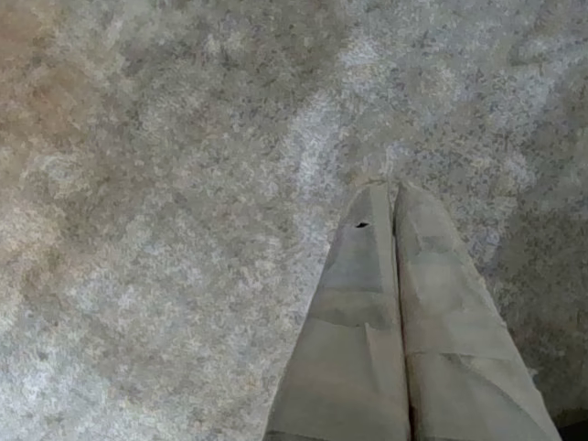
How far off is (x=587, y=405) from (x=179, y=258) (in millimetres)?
386

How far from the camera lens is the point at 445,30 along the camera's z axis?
459 millimetres

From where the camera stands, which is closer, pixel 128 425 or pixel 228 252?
pixel 228 252

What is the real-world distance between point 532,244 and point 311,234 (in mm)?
187

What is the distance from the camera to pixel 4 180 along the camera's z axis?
0.521 metres

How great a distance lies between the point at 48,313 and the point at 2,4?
10.30 inches

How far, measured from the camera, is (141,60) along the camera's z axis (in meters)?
0.488

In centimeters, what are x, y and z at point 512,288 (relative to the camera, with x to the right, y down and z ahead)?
(18.7, 5.9, 49.7)

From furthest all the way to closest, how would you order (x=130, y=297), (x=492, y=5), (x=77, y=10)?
(x=130, y=297) > (x=77, y=10) > (x=492, y=5)

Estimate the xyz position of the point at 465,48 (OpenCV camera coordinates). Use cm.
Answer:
(13.5, -13.5, 46.1)

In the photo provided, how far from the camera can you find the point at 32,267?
53.5cm

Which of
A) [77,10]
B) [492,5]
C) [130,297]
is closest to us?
[492,5]

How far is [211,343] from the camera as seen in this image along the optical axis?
53.3 centimetres

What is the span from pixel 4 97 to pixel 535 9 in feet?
1.423

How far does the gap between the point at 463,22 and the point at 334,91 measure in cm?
11.4

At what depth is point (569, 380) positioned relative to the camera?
508 millimetres

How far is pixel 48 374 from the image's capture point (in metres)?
0.557

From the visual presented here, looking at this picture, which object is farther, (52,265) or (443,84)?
(52,265)

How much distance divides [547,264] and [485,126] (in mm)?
130

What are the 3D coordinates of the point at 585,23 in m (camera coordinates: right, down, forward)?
(0.226, -0.153, 0.447)

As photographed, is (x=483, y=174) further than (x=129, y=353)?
No

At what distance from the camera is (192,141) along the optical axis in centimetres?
49.8

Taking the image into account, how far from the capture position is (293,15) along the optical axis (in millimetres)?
469
